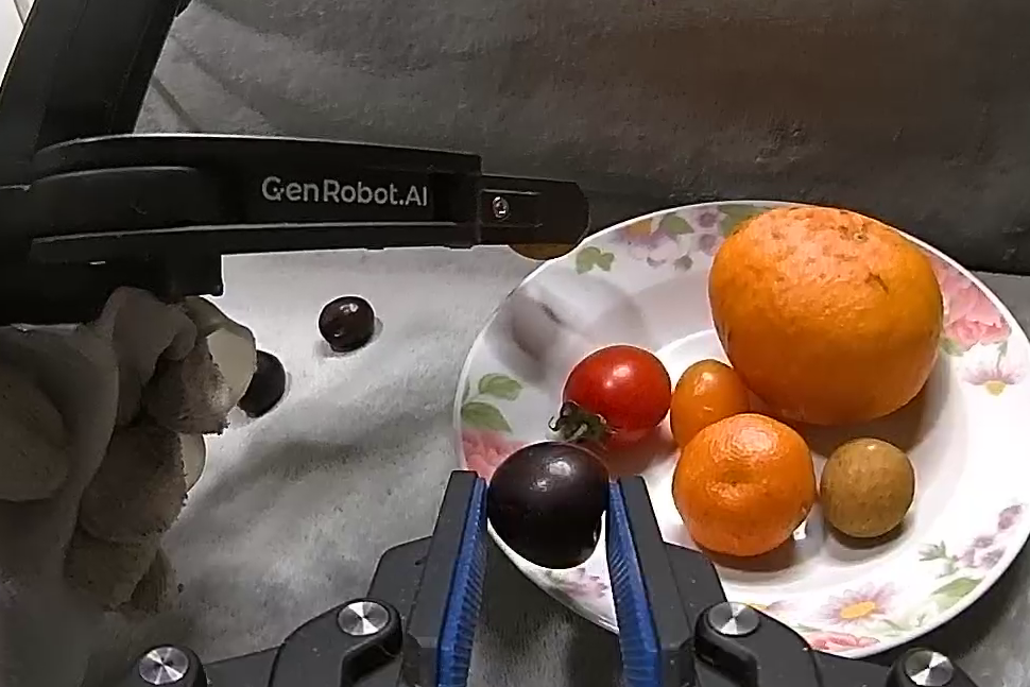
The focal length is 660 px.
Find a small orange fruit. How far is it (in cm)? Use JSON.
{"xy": [707, 399], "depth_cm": 18.4}
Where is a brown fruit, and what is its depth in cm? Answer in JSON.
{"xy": [867, 487], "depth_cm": 14.8}
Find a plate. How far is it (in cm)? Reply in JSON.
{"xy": [907, 604], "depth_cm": 12.2}
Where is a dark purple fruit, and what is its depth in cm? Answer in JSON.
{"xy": [548, 516], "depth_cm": 11.6}
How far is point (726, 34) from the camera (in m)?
0.215
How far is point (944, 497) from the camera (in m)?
0.152
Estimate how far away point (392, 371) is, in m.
0.257
